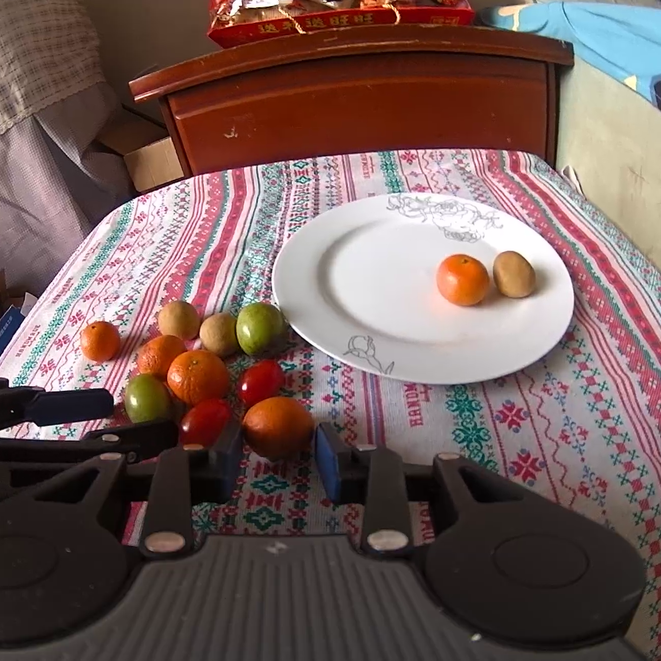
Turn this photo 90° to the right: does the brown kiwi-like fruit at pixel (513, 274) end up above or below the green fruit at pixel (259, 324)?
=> below
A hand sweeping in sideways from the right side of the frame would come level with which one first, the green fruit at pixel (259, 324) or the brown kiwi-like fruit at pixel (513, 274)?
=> the brown kiwi-like fruit
